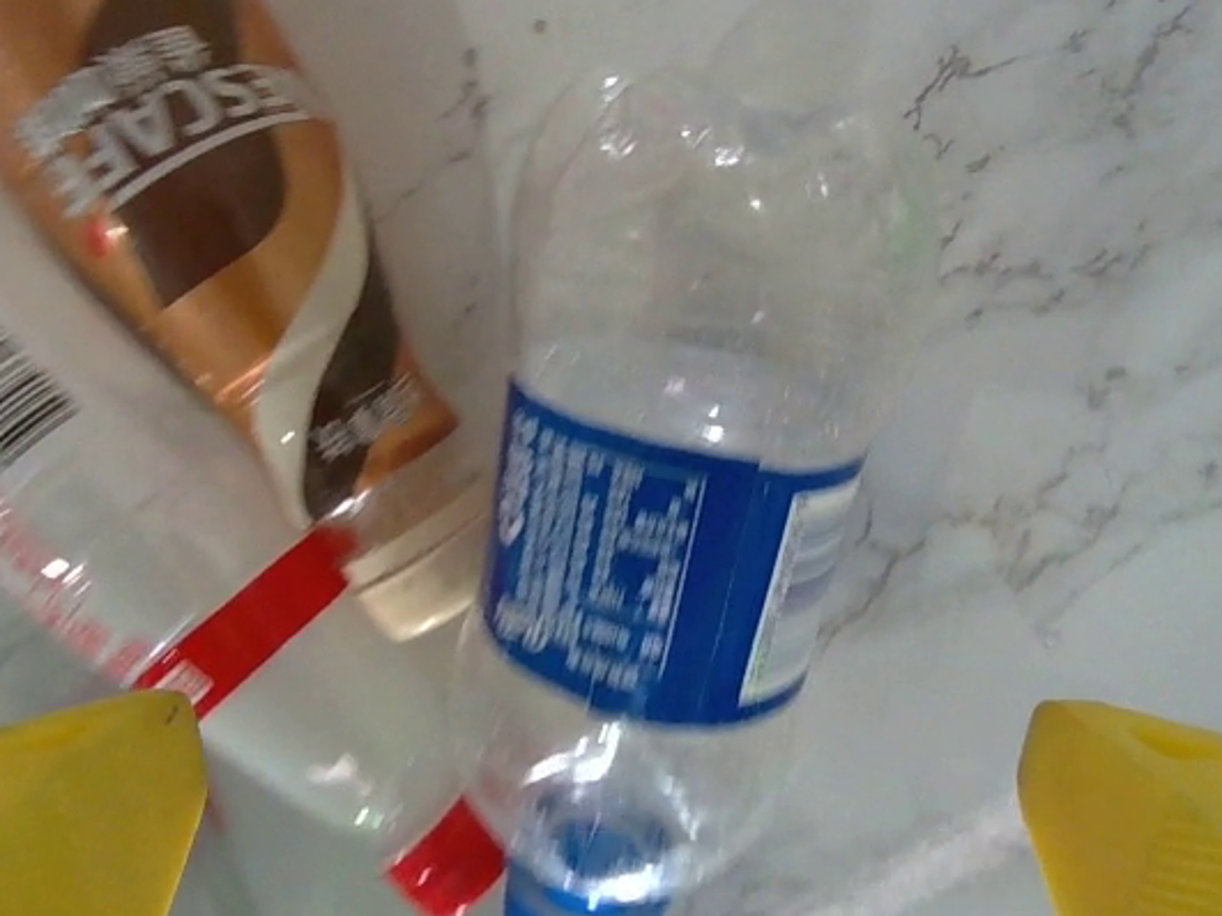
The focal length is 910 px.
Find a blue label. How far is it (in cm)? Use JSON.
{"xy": [661, 574], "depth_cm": 12.1}
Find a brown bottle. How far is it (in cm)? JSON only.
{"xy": [118, 67], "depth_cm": 14.5}
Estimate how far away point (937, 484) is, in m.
0.166
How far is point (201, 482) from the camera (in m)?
0.166
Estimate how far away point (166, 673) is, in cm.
16.5
